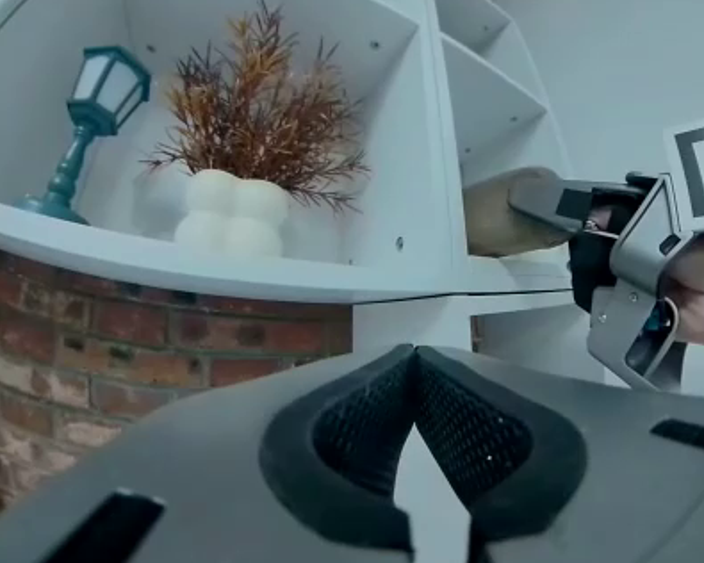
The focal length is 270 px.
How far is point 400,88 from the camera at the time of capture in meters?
0.260

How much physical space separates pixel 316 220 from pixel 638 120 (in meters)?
0.680

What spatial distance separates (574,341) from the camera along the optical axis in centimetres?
31.8

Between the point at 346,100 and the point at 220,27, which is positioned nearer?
the point at 220,27

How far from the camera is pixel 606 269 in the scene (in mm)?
125

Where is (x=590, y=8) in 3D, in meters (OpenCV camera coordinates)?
(0.626, -0.716, 0.293)

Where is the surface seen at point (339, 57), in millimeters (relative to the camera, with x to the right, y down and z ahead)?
(-31, -297, 287)

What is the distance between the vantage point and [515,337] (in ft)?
1.376

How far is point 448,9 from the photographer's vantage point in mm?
375

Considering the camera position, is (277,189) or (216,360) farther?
(216,360)

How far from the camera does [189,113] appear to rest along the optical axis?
0.216 meters

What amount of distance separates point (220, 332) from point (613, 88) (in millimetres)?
936

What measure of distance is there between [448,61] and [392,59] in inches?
3.22

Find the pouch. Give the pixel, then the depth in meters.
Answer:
(512, 212), 0.189 meters

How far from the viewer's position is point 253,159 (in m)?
0.233

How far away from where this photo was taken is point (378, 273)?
175 millimetres

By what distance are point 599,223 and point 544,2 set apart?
1.000m

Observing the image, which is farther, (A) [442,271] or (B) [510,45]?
(B) [510,45]
